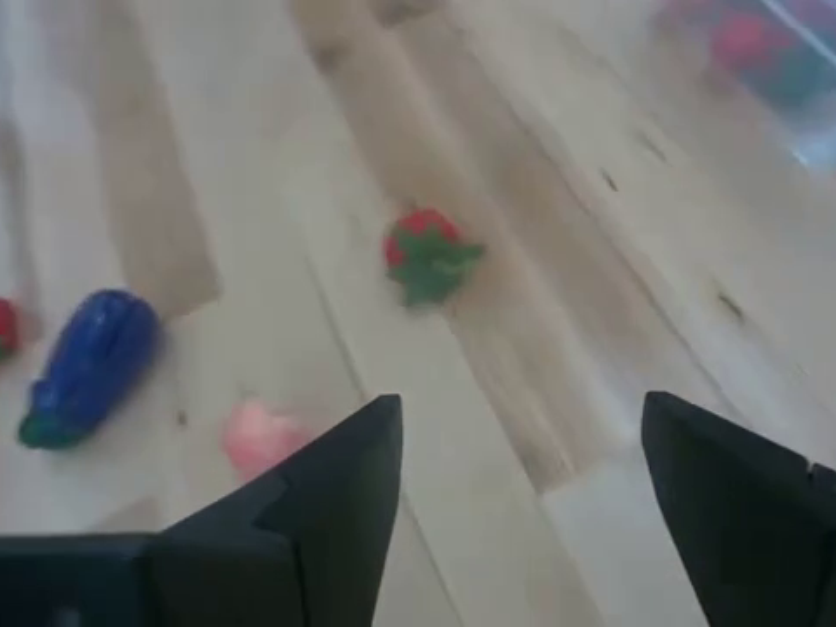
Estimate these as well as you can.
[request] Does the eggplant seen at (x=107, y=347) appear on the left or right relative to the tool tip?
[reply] left
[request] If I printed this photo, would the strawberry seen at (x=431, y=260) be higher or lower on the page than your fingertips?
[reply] higher
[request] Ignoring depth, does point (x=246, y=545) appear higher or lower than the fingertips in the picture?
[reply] lower
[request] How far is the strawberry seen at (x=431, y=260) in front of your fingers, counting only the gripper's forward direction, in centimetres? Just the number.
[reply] 12.8
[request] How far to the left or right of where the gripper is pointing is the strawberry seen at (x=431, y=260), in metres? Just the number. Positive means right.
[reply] -0.027
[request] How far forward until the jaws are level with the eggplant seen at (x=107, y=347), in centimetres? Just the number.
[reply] 12.1
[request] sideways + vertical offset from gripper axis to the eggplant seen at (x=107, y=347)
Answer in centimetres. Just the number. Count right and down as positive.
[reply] -16.4, 4.0
